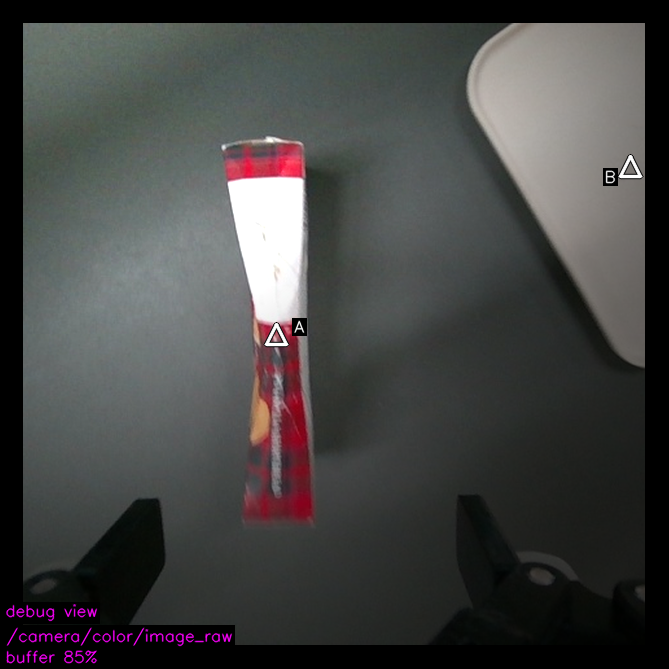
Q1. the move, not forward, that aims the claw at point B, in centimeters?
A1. right by 21.6, up by 14.2

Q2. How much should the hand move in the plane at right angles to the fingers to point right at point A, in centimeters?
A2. left by 2.1, up by 3.9

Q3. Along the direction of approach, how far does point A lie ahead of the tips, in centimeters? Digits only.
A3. 10.4

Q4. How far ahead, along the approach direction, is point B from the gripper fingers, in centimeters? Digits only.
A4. 21.3

